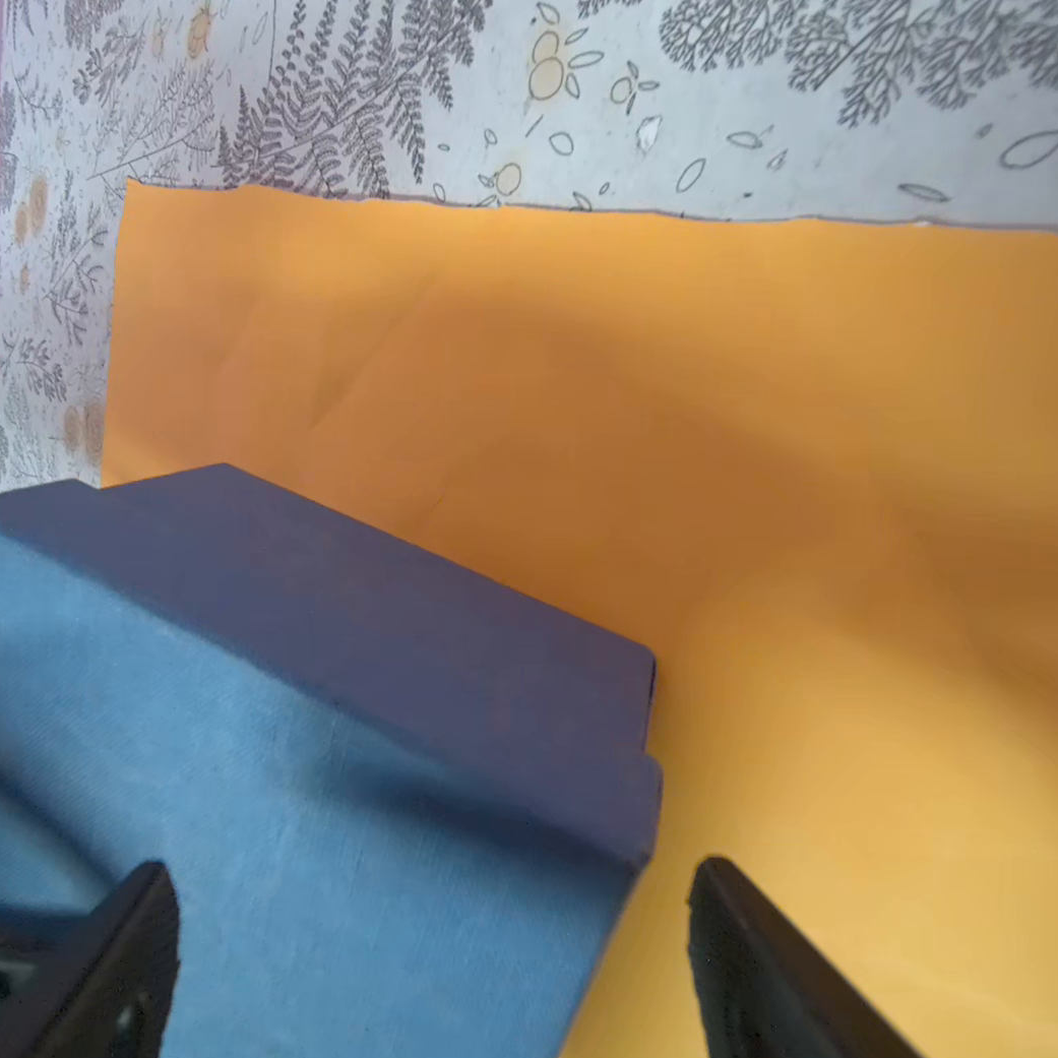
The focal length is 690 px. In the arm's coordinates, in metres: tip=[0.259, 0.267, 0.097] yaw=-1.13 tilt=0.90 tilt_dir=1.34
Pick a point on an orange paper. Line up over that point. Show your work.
Orange paper: pixel (984, 500)
Spot straight below the gripper: (505, 862)
Offset right in the picture ~ 0.054 m
Offset up in the picture ~ 0.053 m
Picture right, in the arm's axes = (cos(yaw), sin(yaw)) = (cos(-1.13), sin(-1.13)) = (0.427, -0.904)
Picture up, in the arm's axes = (-sin(yaw), cos(yaw)) = (0.904, 0.427)
Move = offset right * picture right + offset up * picture up = 0.054 * (0.427, -0.904) + 0.053 * (0.904, 0.427) = (0.071, -0.026) m
Target = tip + move = (0.259, 0.267) + (0.071, -0.026) = (0.330, 0.241) m
Length of the move = sqrt(0.071**2 + (-0.026)**2) = 0.076 m
Lined up already (within 0.02 m)? 0.076 >= 0.02, so no
